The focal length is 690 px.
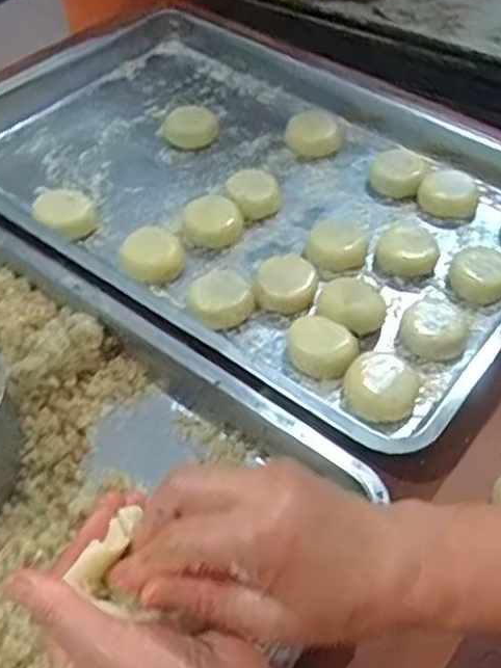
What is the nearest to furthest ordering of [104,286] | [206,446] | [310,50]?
[206,446], [104,286], [310,50]

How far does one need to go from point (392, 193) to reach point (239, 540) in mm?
518

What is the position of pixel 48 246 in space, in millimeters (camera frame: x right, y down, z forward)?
(-172, -74, 597)

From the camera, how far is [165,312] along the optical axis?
1.807 ft

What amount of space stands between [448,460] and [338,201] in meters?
0.31

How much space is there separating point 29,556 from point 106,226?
351mm

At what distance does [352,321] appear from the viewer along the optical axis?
57.5 cm

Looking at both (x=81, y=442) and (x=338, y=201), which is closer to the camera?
(x=81, y=442)

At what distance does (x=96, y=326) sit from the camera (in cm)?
53.4

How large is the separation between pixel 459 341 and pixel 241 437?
0.21 meters

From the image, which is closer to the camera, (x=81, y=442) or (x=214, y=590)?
(x=214, y=590)

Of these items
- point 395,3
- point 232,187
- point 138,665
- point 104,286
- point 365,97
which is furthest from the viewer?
point 395,3

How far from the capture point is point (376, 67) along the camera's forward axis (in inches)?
36.35

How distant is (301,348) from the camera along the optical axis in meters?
0.55

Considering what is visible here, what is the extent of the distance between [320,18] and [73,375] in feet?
2.11

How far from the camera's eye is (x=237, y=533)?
28.2cm

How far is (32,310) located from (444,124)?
0.47 m

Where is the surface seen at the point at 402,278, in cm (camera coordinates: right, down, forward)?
(14.1, -5.1, 63.7)

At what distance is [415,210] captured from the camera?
701 millimetres

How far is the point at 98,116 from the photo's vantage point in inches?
32.33

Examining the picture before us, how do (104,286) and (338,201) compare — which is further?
(338,201)

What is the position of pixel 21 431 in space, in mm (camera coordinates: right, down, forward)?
(-160, 68, 487)

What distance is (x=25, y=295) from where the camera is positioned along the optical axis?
0.58 meters
